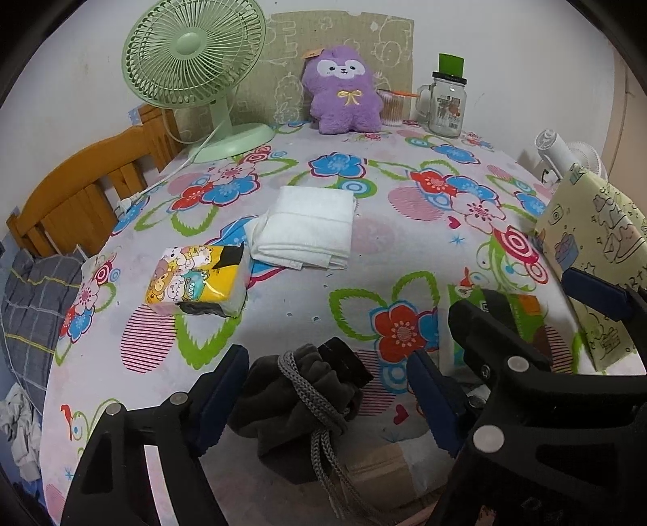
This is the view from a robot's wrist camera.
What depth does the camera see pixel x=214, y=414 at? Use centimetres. Estimated at 7.1 centimetres.
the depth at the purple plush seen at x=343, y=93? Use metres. 0.349 metres from the camera.
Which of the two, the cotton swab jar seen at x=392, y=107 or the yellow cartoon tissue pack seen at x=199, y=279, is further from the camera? The cotton swab jar sits farther back.
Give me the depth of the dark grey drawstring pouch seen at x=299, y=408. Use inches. The camera is 3.6 inches from the dark grey drawstring pouch seen at x=299, y=408.
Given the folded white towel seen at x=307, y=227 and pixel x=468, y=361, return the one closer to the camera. Pixel x=468, y=361, I think.
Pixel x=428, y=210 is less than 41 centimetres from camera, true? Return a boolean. true
